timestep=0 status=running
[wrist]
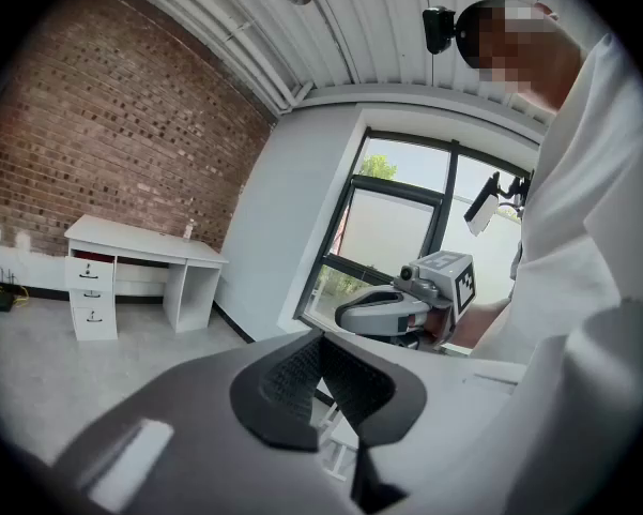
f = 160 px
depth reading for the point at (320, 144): 1.35 meters
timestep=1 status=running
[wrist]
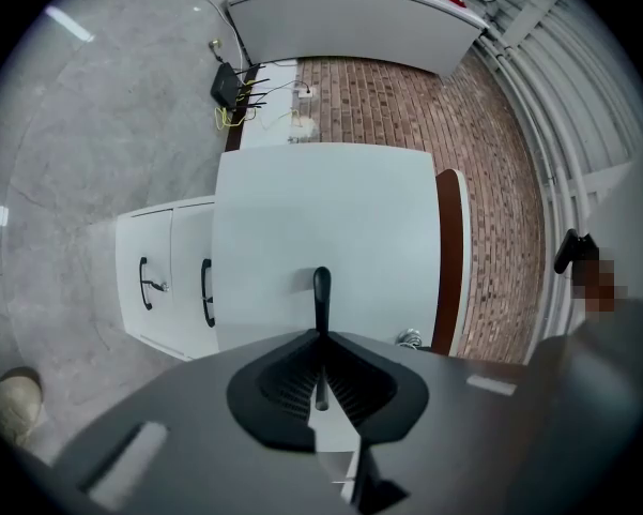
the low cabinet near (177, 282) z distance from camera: 0.23 meters
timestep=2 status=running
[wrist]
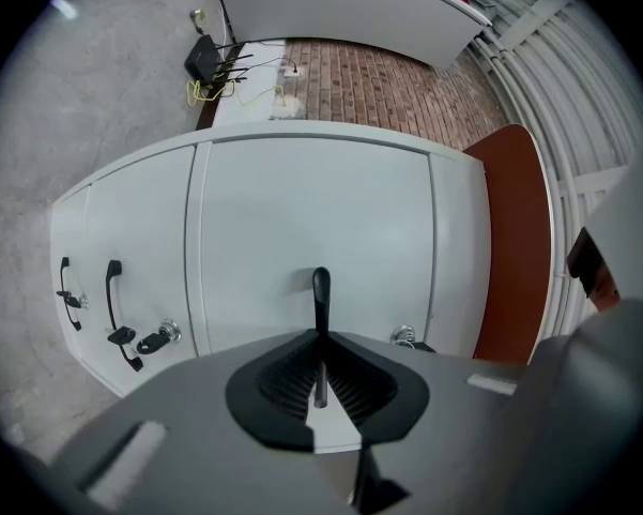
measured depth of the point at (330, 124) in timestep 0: 1.34 meters
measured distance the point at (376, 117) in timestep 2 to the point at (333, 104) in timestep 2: 0.22 meters
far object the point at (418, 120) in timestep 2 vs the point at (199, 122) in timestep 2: the point at (418, 120) in timestep 2
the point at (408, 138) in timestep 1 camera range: 0.73 meters
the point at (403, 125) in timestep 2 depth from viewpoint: 0.64 meters
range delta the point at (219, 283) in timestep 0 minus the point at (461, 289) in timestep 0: 1.54 meters
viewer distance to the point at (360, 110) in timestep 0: 1.22 meters
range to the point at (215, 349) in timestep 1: 0.24 meters
